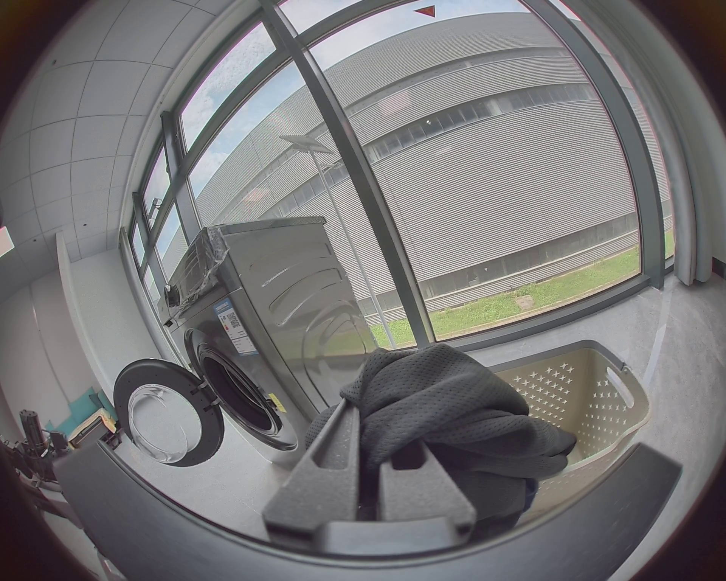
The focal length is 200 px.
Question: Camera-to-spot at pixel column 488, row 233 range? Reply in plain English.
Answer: I'd estimate 31.4 in.

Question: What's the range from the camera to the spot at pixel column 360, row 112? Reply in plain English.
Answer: The camera is 30.1 in from the spot at pixel column 360, row 112.

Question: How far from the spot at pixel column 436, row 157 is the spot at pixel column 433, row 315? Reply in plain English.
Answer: About 31.0 in.

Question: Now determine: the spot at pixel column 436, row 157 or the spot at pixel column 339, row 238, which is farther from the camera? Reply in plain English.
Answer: It's the spot at pixel column 339, row 238.

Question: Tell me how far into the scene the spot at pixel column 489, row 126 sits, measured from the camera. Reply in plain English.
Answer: About 24.6 in from the camera.

